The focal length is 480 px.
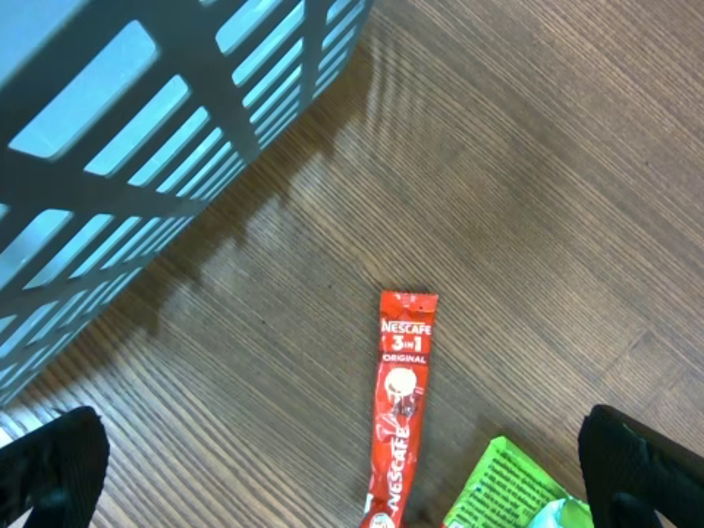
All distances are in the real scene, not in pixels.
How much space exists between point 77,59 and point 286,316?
0.715 ft

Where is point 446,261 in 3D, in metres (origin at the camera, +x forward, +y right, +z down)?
(0.294, 0.058, -0.001)

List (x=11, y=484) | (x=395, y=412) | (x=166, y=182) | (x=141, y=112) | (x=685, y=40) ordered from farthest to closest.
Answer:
(x=685, y=40) > (x=395, y=412) > (x=166, y=182) > (x=141, y=112) > (x=11, y=484)

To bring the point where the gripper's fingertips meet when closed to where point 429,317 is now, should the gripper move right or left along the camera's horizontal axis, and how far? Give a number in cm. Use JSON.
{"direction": "right", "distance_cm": 4.8}

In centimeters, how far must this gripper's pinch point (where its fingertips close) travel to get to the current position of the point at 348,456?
21.4

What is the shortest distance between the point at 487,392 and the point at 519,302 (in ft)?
0.194

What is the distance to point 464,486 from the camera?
29.6 cm

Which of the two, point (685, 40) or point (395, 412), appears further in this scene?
point (685, 40)

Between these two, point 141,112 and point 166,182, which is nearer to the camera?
point 141,112

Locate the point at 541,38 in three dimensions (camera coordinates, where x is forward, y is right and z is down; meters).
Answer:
(0.296, 0.118, -0.140)

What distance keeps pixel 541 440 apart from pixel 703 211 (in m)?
0.178

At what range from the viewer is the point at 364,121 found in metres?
0.291

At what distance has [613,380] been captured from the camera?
30.1 cm

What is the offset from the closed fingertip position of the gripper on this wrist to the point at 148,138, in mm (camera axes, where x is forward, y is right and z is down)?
(33, -53, -68)

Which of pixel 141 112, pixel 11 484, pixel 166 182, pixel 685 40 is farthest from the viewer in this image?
pixel 685 40

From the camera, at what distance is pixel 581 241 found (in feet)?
0.980

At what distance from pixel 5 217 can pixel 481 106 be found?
263 mm

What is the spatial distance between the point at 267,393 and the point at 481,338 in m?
0.136

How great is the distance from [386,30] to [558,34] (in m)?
0.108

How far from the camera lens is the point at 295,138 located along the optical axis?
28.8 centimetres

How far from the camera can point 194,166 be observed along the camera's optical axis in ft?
0.581

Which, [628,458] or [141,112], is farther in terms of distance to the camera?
[141,112]

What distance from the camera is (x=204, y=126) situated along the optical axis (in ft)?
0.507

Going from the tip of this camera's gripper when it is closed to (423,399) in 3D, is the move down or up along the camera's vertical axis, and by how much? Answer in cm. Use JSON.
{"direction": "down", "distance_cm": 4.7}

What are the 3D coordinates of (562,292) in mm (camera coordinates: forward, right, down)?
(298, 132, 18)

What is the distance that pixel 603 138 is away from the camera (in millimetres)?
299

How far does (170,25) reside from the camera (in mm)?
96
